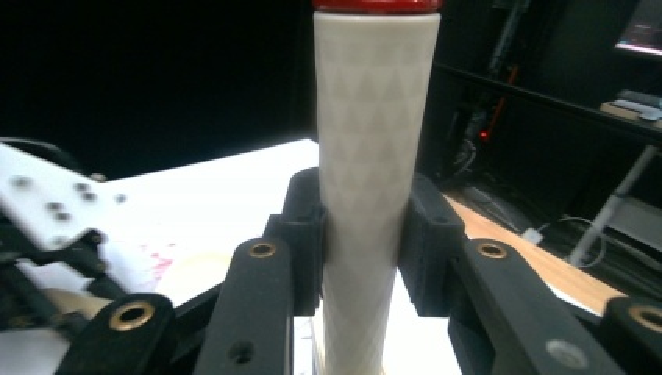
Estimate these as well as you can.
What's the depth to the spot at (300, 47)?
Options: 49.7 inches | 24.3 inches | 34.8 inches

49.7 inches

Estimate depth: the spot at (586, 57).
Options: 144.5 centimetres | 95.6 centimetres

144.5 centimetres

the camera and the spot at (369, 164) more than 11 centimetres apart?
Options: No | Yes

No

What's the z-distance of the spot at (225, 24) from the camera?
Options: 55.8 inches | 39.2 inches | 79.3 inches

39.2 inches

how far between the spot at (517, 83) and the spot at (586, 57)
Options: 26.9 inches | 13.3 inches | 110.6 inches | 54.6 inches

13.3 inches

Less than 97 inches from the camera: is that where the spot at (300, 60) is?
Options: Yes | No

Yes

